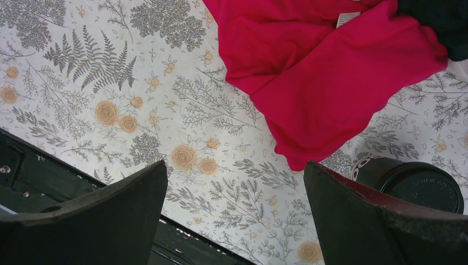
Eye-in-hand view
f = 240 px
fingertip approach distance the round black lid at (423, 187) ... 3 centimetres
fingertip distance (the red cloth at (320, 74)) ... 23 centimetres
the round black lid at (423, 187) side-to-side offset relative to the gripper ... right 20 centimetres
